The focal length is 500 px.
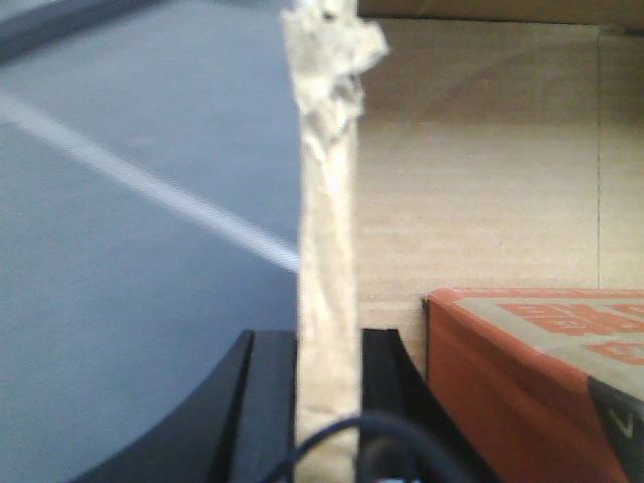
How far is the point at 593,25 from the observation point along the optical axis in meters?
0.279

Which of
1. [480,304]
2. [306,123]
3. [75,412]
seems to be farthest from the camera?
[75,412]

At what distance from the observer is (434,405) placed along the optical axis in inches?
3.36

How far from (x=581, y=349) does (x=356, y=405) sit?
0.103 m

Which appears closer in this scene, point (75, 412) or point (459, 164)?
point (459, 164)

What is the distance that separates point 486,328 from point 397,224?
0.288 feet

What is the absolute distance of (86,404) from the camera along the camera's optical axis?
47.6cm

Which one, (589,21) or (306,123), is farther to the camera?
(589,21)

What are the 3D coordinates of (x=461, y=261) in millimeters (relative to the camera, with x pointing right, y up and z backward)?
(80, -23, -266)

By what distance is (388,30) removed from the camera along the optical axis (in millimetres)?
268

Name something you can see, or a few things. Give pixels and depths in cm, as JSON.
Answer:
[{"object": "orange-sided printed carton", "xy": [533, 372], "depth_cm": 15.0}]

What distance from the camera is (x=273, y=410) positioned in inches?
3.37

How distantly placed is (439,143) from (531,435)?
0.156 meters

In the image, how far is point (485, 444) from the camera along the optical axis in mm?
191

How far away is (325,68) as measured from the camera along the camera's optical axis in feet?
0.276

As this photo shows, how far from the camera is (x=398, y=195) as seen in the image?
10.44 inches

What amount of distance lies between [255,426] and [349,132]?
5.1cm

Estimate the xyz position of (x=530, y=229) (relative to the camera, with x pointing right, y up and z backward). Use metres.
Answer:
(0.119, -0.006, -0.270)
